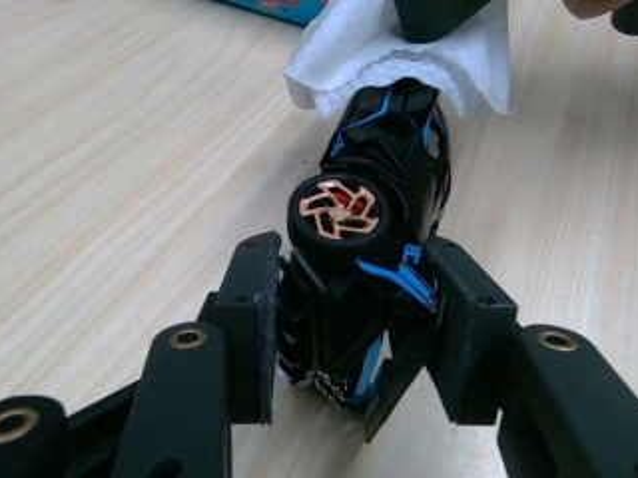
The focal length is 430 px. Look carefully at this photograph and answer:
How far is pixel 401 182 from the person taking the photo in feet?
0.31

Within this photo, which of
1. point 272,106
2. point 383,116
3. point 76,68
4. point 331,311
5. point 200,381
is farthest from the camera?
point 76,68

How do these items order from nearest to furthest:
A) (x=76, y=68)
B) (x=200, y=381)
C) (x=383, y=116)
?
1. (x=200, y=381)
2. (x=383, y=116)
3. (x=76, y=68)

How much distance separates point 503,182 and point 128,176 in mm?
168

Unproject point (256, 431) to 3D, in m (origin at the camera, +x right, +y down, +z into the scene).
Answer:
(-0.018, 0.057, 0.126)

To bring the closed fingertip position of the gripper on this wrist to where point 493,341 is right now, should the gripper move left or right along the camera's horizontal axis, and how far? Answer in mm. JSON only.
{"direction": "right", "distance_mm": 23}

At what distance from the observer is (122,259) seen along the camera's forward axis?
163 millimetres

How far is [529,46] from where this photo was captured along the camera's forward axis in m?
0.27

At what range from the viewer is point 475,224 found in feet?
0.59

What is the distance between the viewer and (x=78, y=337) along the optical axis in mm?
143

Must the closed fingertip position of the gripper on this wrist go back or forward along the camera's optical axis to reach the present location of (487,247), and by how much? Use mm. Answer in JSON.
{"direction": "forward", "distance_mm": 58}

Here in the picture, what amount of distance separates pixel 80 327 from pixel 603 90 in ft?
0.93

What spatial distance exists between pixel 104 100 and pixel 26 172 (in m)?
0.06

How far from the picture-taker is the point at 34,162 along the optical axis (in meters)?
0.20

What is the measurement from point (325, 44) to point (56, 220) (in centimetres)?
13.1

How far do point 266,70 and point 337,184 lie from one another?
0.598 feet

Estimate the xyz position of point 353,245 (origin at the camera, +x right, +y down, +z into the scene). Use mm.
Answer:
(7, 1, 83)

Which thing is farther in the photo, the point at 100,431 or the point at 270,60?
the point at 270,60

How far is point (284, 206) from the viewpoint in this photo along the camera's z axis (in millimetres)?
183

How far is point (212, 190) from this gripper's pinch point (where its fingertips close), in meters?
0.10

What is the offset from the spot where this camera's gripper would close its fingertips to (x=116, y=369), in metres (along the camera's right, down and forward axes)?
(-0.071, 0.034, 0.023)

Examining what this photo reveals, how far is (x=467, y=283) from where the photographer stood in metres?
0.08

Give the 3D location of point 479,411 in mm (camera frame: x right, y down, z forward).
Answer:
(29, 31, 78)

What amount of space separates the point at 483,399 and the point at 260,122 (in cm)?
17.7

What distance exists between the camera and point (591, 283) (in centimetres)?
16.2

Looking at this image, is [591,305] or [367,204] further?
[591,305]

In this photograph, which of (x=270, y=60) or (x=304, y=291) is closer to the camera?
(x=304, y=291)
